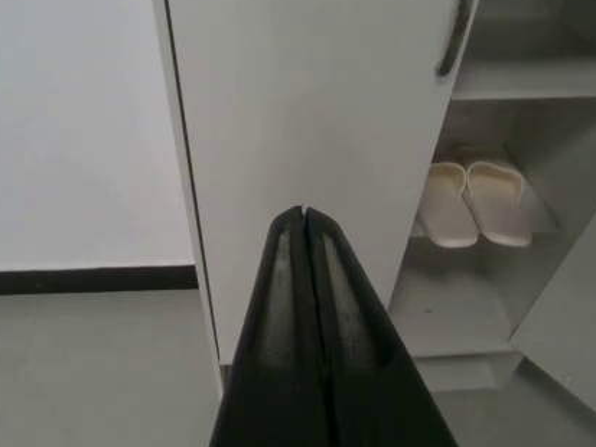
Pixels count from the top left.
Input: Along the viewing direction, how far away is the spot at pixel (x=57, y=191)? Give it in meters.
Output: approximately 0.90 m
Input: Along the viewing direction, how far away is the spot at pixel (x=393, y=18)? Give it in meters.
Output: approximately 0.44 m
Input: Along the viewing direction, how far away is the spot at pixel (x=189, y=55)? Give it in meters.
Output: approximately 0.43 m
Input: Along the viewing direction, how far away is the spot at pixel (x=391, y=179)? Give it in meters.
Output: approximately 0.57 m
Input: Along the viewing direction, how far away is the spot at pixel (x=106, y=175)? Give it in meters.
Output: approximately 0.89 m
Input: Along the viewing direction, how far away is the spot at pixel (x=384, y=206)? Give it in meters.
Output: approximately 0.60 m
